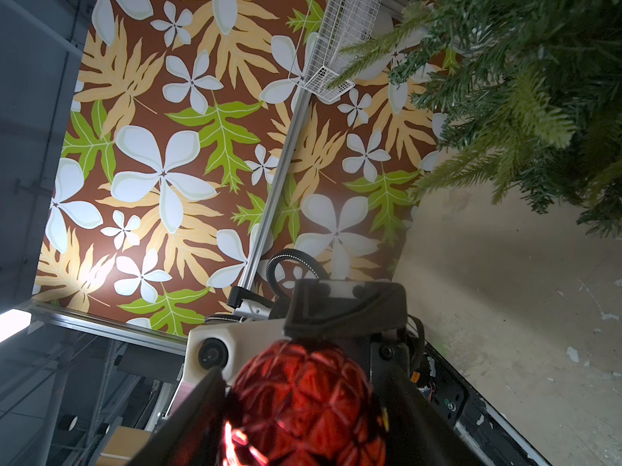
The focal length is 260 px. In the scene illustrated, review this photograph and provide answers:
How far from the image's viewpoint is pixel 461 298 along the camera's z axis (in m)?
0.532

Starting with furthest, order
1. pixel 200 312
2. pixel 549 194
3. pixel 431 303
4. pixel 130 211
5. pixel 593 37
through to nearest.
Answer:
pixel 200 312 > pixel 130 211 > pixel 431 303 > pixel 549 194 > pixel 593 37

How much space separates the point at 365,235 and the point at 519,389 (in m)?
0.486

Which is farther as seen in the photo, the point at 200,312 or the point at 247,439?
the point at 200,312

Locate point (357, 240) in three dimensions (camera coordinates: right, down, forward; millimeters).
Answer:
(141, 23, 806)

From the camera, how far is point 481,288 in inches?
19.52

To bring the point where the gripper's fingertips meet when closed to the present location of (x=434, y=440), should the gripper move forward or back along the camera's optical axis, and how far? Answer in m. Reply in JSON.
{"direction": "back", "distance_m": 0.032}

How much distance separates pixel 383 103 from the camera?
0.762 m

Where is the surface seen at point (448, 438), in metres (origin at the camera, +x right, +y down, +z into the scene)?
(0.033, 0.046, 0.064)

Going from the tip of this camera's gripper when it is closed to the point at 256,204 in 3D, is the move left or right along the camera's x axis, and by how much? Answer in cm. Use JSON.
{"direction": "left", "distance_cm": 15.1}

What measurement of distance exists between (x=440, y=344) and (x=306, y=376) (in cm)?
57.1

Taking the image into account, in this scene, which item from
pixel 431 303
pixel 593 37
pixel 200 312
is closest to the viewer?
pixel 593 37

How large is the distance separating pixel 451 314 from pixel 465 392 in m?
0.134

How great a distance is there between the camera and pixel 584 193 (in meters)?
0.190

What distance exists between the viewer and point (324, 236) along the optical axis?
0.784m

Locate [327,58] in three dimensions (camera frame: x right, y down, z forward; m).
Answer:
(0.041, -0.428, 0.688)

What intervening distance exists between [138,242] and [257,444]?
30.03 inches

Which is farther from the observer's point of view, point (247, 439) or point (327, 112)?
point (327, 112)

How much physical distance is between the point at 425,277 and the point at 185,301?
64.8 cm

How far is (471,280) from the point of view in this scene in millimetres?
522

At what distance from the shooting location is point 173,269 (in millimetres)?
714

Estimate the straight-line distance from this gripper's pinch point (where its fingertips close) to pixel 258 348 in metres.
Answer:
0.092

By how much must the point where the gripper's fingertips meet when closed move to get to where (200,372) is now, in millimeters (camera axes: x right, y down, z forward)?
(-70, 35, 74)

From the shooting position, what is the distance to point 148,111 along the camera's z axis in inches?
25.33

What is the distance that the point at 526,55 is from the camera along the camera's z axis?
0.469 ft

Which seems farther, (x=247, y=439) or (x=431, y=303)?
(x=431, y=303)

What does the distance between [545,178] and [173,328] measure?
0.838m
